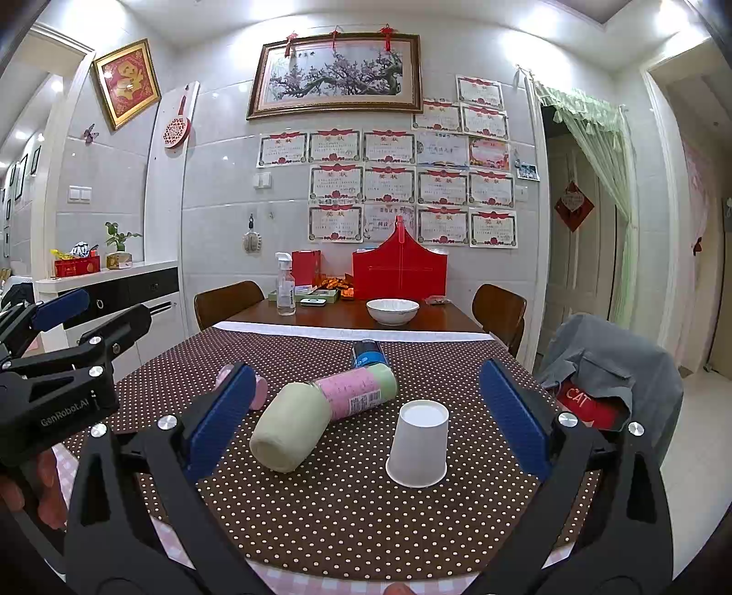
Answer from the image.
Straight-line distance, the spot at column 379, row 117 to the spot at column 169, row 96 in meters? 1.50 m.
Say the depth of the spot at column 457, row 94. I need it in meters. 1.26 m.
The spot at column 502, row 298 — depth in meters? 1.03 m.
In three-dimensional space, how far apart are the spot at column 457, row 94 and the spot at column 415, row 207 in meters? 0.73 m.
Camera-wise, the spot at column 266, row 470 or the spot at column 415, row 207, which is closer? The spot at column 266, row 470.
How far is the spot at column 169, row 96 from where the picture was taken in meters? 1.27 m.
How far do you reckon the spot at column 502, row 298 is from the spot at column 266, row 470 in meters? 1.02 m.
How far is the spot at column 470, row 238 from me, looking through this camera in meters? 1.39 m.
